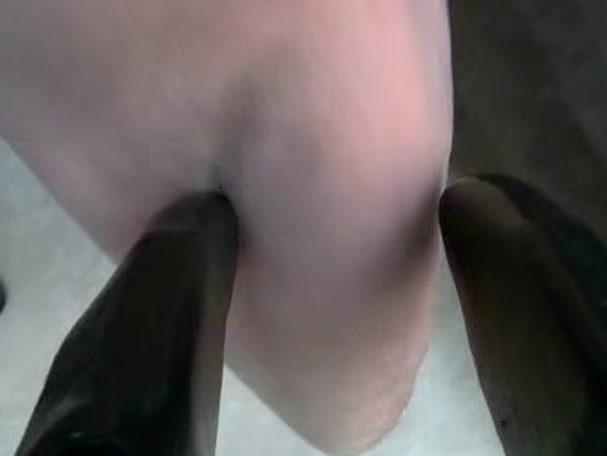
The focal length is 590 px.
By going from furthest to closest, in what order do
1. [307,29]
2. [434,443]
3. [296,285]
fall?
[434,443], [296,285], [307,29]

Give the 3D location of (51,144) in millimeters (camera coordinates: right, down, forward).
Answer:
(-40, -13, 90)

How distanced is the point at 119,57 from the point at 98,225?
0.111 ft

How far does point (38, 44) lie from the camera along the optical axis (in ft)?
0.25

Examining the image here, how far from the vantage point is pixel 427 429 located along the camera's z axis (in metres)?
0.85

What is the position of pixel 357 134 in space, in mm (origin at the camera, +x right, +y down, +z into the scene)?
(8, -13, 85)

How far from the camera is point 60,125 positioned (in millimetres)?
87

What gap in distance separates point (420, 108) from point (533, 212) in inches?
0.87

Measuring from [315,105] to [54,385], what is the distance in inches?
1.91

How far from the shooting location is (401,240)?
0.10 metres

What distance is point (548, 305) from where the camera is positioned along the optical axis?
0.07 m

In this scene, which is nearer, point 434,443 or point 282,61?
point 282,61

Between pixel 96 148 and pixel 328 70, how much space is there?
0.125ft

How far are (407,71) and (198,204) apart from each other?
0.117 feet

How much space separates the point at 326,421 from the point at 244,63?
0.08 metres

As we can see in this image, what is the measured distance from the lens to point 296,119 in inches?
3.25

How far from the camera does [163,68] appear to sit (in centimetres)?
8.0

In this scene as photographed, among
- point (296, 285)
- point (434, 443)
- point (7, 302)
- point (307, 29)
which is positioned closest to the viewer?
point (307, 29)

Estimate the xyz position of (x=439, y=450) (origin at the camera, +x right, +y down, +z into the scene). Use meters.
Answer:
(0.188, 0.312, 0.863)

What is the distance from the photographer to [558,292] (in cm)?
6.9

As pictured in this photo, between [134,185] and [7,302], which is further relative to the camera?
[7,302]

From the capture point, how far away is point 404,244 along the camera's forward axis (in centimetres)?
9.6

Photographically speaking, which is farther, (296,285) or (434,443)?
(434,443)
